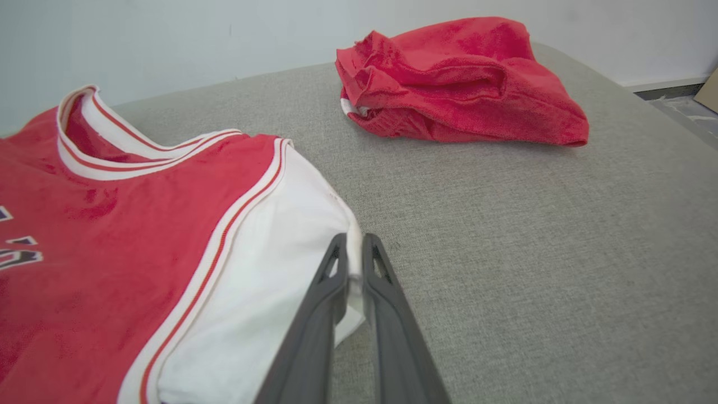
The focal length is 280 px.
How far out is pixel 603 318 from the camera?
117 mm

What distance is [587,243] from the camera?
0.454ft

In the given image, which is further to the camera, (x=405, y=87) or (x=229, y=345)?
(x=405, y=87)

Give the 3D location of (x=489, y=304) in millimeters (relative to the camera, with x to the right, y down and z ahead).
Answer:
(60, 46, 124)

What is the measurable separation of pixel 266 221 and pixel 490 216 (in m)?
0.124

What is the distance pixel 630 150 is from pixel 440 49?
0.512ft

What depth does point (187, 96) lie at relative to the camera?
32.4 centimetres

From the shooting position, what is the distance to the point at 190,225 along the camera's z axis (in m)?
0.153

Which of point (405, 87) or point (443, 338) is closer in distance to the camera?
point (443, 338)

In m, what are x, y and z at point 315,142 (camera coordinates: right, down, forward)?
(-0.034, -0.048, 0.218)

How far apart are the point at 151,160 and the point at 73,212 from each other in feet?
0.182

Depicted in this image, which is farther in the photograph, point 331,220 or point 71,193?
point 71,193

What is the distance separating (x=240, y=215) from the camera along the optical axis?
0.497 ft

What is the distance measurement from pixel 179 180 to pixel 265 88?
17.6 centimetres

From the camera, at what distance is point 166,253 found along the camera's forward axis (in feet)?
0.471

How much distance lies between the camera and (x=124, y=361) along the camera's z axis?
0.112m

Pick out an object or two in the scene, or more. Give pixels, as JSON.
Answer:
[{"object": "sleeve hem", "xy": [351, 264]}]

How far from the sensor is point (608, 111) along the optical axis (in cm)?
21.9
